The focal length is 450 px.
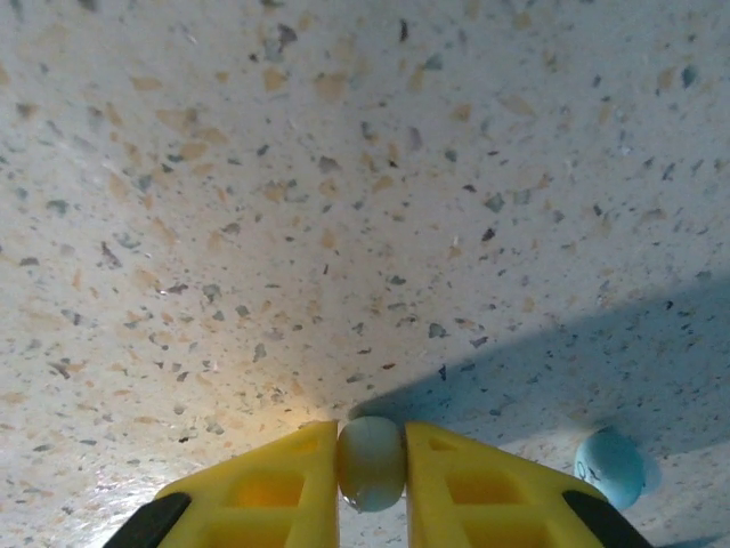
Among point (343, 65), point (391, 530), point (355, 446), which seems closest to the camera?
point (343, 65)

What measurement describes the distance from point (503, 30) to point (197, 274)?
5.4 cm

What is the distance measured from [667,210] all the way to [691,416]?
7.2 cm

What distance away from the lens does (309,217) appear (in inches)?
2.60

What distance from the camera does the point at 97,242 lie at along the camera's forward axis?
6.3 cm

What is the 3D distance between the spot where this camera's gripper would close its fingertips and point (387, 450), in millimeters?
10

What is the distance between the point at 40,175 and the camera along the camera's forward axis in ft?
0.185

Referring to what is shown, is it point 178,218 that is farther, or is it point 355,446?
point 355,446

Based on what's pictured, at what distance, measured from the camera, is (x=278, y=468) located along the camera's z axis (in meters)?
0.071

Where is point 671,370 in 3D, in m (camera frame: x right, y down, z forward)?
(0.072, 0.022, 0.104)

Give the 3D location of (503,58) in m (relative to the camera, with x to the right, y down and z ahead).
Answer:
(0.018, -0.029, 0.058)

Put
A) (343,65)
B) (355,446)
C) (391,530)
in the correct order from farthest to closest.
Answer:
(391,530) > (355,446) > (343,65)

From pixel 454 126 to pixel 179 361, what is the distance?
0.059 m

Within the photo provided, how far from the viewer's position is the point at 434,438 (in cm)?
8.1

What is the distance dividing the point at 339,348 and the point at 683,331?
75 mm

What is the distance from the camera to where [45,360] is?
0.240ft

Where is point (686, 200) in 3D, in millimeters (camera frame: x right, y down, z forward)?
(55, -13, 76)

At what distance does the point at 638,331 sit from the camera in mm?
94

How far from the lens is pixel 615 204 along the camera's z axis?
0.242ft

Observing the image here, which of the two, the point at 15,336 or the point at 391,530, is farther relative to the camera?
the point at 391,530

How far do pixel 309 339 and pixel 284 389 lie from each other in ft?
0.044

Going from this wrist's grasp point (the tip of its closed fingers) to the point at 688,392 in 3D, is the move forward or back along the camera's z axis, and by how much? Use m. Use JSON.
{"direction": "forward", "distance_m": 0.017}

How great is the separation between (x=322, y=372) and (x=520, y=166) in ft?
0.166

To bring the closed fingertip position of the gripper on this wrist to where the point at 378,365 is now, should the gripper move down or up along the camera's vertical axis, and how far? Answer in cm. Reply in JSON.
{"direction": "up", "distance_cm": 1.8}

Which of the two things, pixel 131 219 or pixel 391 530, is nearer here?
pixel 131 219

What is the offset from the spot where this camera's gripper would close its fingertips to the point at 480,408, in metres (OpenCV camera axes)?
(0.024, -0.006, 0.007)

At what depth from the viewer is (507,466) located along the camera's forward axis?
0.070 metres
